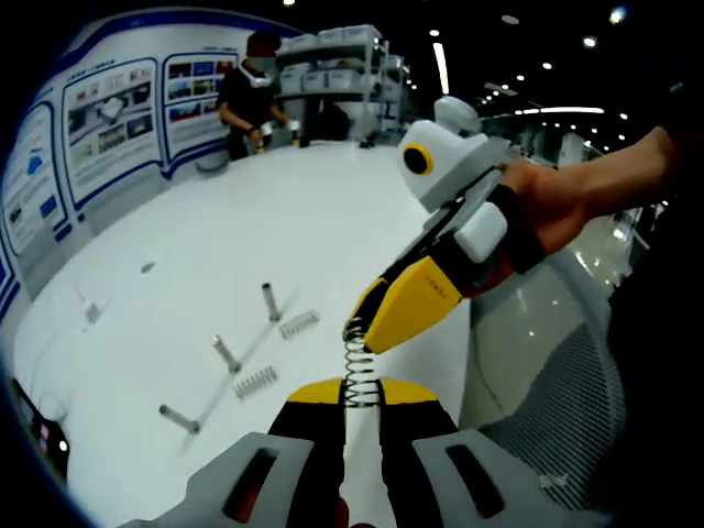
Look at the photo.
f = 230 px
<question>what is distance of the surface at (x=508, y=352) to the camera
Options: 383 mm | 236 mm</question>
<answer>236 mm</answer>
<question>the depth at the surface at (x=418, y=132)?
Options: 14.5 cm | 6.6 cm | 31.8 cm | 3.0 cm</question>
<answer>14.5 cm</answer>
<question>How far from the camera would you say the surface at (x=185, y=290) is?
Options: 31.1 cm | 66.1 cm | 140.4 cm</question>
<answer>31.1 cm</answer>
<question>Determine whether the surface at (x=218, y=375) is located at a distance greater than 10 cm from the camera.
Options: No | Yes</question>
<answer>Yes</answer>
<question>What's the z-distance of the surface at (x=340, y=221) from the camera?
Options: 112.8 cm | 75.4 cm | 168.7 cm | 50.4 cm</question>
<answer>50.4 cm</answer>
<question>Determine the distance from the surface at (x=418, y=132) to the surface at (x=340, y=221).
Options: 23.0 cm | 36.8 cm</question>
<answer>36.8 cm</answer>
